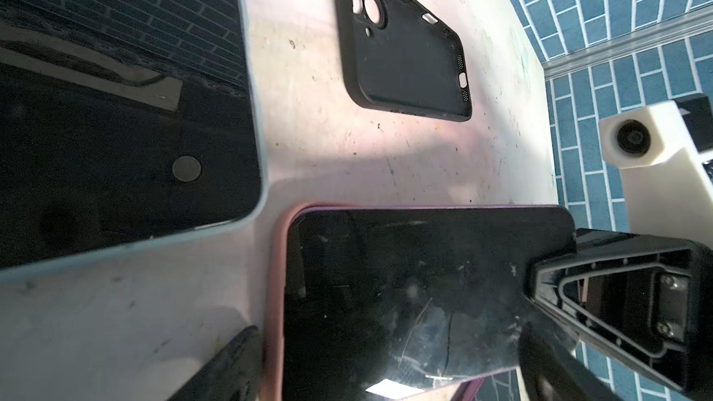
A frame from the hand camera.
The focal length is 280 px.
Tell me the sideways distance I'd have to cover to line up with the black case located at (404, 64). Answer in a sentence.
The left/right gap between the gripper fingers and the black case located at (404, 64) measures 0.5 inches right.
In the end effector frame, what up/down move lines me up with the black case located at (404, 64)? Answer in a sentence.
For the arm to point straight at the black case located at (404, 64), its up/down shift in the gripper's own frame is 2.5 inches up.
Would the black case located at (404, 64) remain out ahead of the end effector after it moves 3.4 inches forward? Yes or no?
yes
